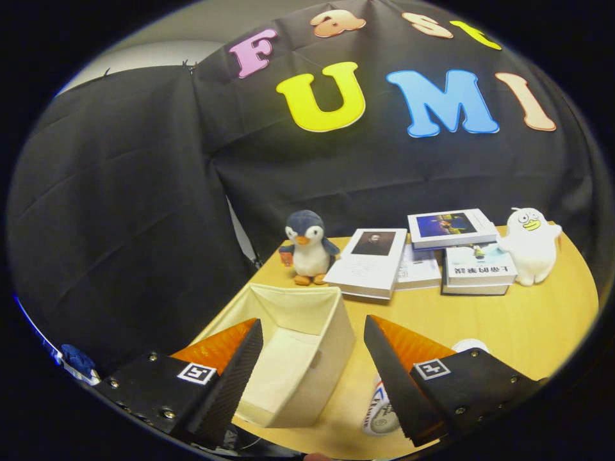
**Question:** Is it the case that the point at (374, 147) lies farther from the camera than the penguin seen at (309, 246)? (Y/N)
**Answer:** Y

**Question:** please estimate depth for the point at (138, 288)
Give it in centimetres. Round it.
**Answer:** roughly 59 centimetres

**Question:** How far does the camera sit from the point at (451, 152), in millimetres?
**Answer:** roughly 567 millimetres

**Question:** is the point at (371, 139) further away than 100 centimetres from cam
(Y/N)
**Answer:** N

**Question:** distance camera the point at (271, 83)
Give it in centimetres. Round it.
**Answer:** roughly 67 centimetres

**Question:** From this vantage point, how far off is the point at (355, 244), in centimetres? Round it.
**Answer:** roughly 61 centimetres

